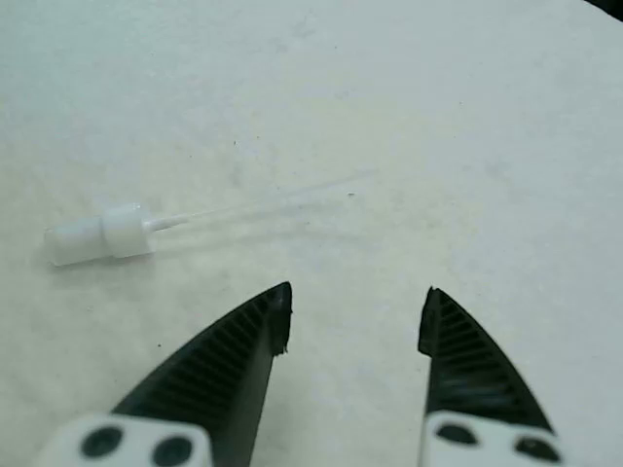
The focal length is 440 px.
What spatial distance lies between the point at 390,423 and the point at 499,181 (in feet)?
0.52

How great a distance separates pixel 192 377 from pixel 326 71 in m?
0.26

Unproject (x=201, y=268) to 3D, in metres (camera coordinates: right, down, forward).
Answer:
(-0.060, 0.017, 0.221)

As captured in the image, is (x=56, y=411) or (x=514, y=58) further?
(x=514, y=58)

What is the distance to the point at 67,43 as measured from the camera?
29.9 centimetres

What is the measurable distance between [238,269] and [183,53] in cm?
17.2

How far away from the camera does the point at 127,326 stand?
203mm

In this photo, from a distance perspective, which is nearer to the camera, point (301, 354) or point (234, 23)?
point (301, 354)

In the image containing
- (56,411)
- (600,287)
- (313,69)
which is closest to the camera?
(56,411)

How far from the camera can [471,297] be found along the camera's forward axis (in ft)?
0.73

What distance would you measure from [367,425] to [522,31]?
0.32m

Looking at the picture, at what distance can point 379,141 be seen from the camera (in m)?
0.28

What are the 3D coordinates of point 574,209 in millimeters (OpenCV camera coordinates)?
(150, -14, 259)

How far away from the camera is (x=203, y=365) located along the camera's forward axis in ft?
0.32

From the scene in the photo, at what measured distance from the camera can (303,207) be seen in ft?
0.80

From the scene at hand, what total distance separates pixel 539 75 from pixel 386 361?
246 mm

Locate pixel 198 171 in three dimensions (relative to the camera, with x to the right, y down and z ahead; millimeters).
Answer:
(-70, -36, 251)

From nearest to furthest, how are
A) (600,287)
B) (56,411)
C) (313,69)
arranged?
(56,411), (600,287), (313,69)

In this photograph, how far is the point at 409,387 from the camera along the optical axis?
0.650 ft

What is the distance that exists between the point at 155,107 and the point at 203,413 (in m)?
0.23

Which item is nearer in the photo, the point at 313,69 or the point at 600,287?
the point at 600,287

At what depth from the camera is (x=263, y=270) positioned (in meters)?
0.22

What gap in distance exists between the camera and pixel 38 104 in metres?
0.27
